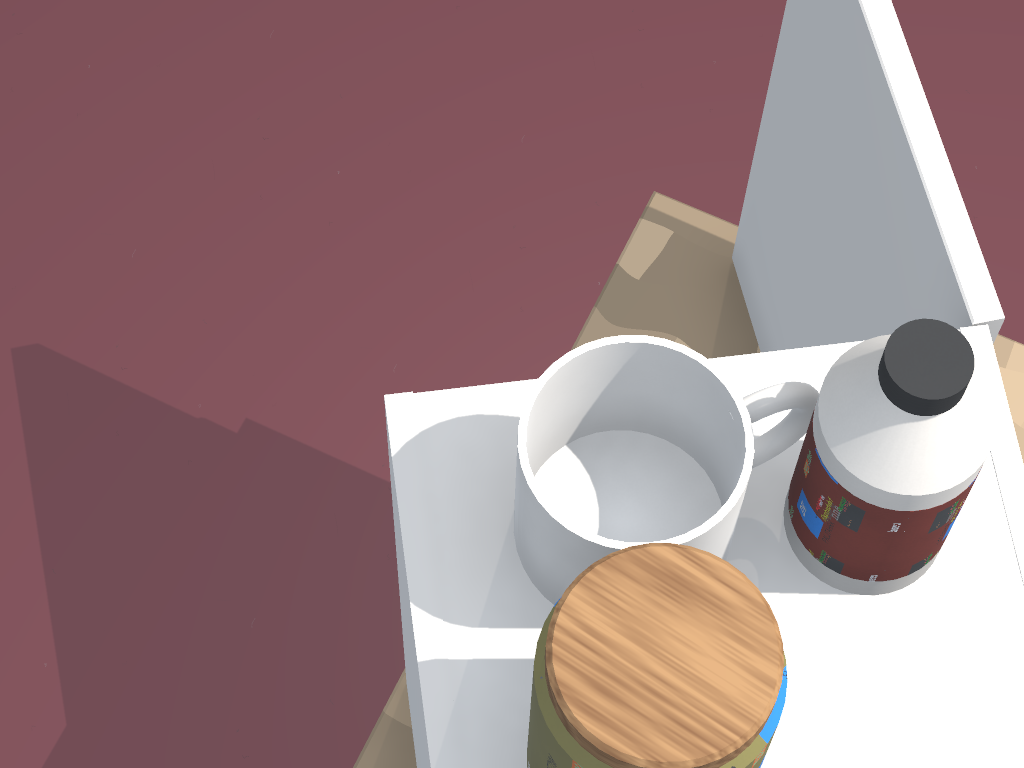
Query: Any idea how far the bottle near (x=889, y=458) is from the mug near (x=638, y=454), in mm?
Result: 138 mm
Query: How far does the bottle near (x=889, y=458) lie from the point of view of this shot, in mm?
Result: 780 mm
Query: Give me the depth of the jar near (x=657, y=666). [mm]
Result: 728 mm
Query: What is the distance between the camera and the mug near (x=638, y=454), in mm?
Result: 894 mm
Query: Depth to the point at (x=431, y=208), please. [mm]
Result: 2136 mm
